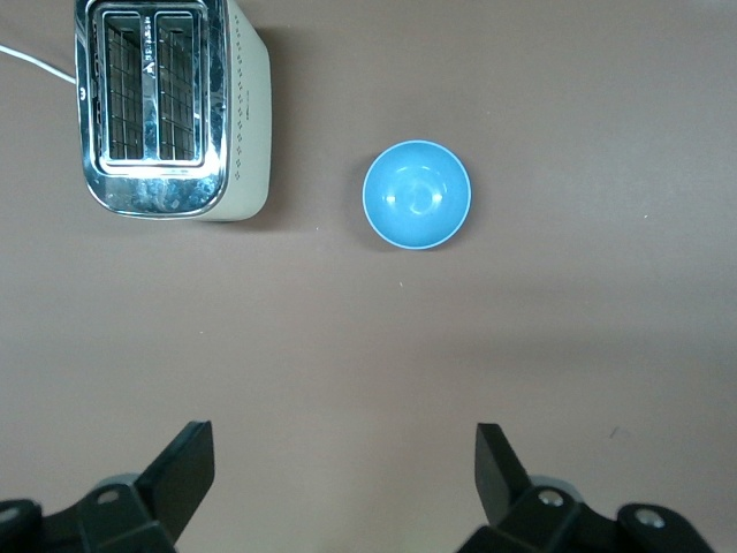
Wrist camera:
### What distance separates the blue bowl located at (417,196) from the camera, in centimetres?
about 58.8 centimetres

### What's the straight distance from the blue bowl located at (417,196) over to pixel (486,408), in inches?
about 12.5 inches

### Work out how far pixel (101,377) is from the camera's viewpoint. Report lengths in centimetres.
about 66.2 centimetres

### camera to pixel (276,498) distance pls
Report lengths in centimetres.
about 67.2 centimetres

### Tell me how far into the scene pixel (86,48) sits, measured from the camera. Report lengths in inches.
about 17.3 inches

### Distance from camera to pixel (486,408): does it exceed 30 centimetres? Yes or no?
yes

